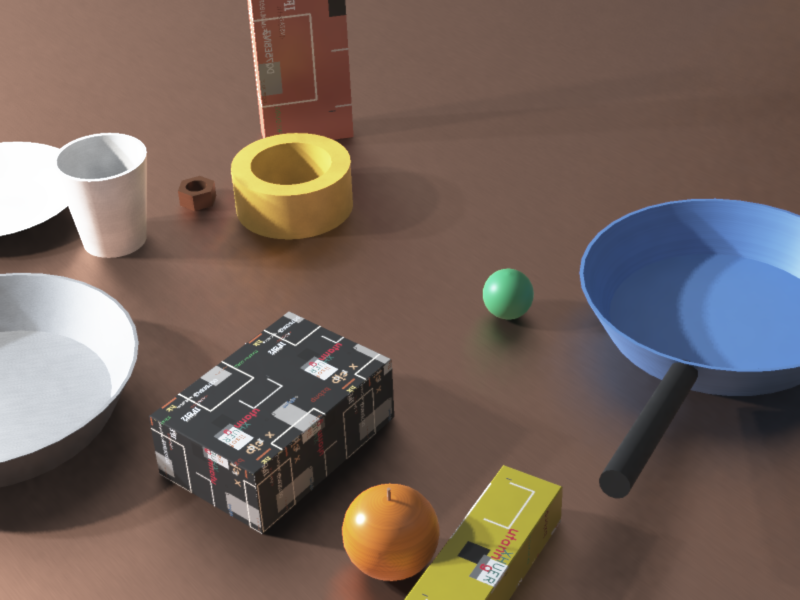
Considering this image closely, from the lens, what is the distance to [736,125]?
1.433 metres

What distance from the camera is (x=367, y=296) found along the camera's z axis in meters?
1.219

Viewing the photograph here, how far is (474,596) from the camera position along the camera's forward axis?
897 millimetres

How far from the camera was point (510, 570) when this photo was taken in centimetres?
92.3

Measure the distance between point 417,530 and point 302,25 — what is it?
1.993 ft

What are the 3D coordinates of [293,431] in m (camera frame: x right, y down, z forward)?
(-0.076, 0.093, 0.994)

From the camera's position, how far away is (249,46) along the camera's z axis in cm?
161.2

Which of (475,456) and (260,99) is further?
(260,99)

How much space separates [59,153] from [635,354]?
542 mm

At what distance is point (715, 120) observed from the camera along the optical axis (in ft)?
4.732

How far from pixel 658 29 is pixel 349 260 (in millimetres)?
563

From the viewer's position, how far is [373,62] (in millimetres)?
1570

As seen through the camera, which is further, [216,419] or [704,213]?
[704,213]

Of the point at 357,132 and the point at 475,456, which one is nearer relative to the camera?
the point at 475,456

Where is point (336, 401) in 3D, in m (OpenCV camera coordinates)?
(-0.046, 0.074, 1.018)

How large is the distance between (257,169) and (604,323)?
398mm

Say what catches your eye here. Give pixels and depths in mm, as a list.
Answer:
- cup (109, 200): 1233 mm

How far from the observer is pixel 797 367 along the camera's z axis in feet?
3.464
